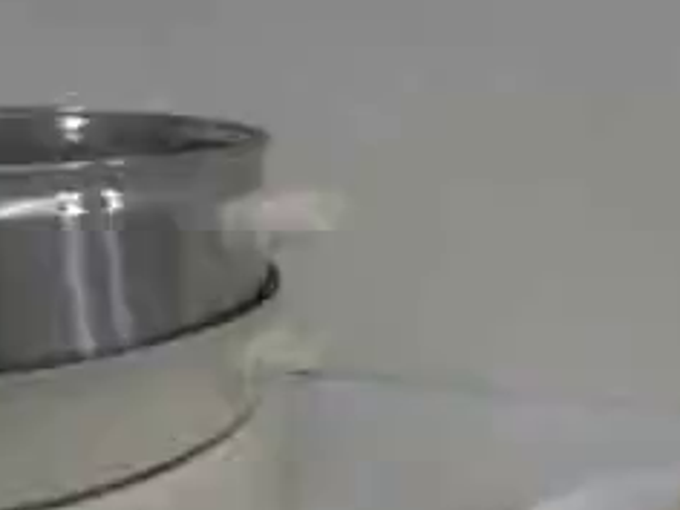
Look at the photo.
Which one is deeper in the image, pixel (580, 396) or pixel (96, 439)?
pixel (580, 396)
